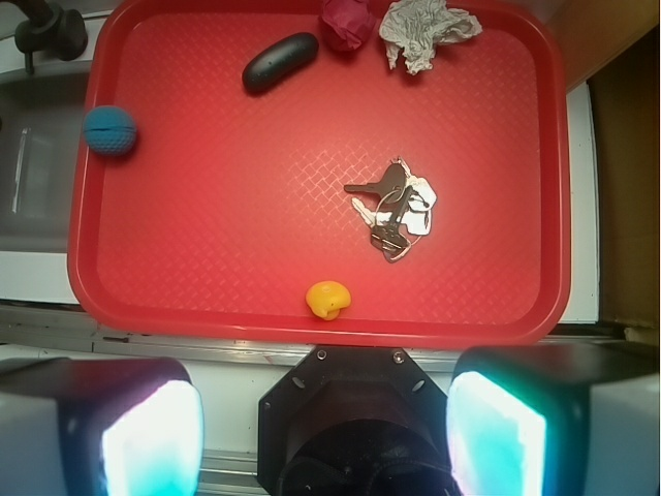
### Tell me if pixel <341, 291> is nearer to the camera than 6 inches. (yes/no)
no

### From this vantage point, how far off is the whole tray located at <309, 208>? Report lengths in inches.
about 11.3 inches

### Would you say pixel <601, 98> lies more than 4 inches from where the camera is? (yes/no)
yes

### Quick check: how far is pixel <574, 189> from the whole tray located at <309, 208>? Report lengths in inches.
about 9.3 inches

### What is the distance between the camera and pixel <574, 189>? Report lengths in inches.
about 11.3 inches

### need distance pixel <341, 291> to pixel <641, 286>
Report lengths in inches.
about 9.5 inches

